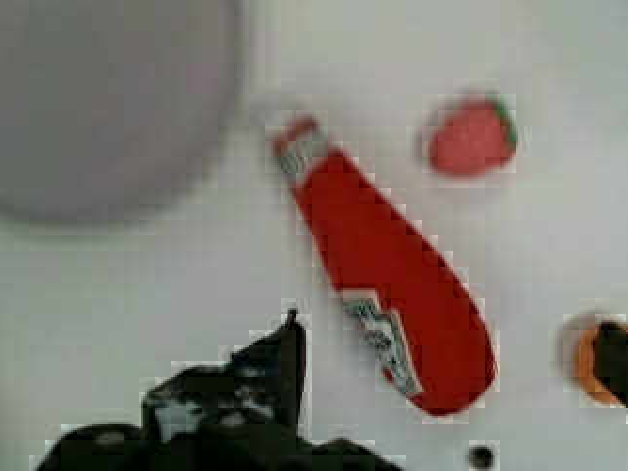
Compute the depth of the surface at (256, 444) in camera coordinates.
9.6cm
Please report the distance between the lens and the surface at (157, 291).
35.8cm
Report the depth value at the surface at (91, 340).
36.2cm
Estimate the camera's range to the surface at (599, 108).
35.1cm
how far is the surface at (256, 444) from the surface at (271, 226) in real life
26.5cm
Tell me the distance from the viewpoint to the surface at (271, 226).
35.8cm
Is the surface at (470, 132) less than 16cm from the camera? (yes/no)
No
